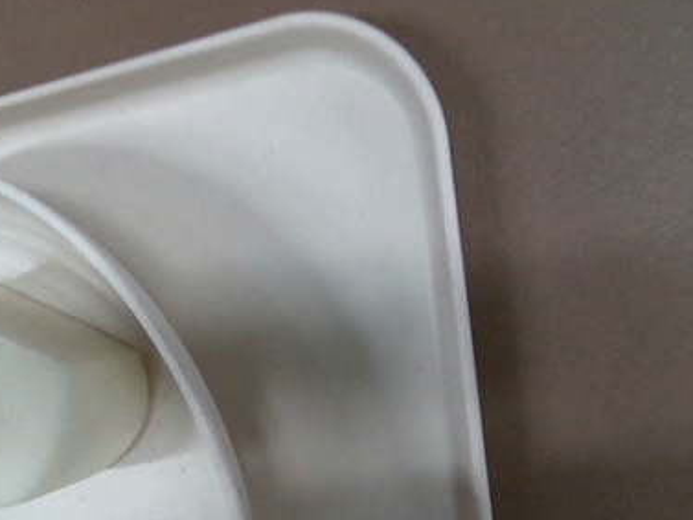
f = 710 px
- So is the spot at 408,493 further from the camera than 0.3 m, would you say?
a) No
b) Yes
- a
